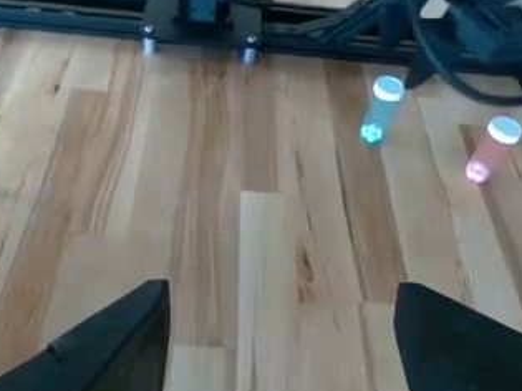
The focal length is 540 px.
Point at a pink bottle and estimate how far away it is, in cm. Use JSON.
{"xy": [502, 128], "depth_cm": 45.7}
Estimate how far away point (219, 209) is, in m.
0.444
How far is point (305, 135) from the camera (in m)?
0.513
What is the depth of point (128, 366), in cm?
7.6
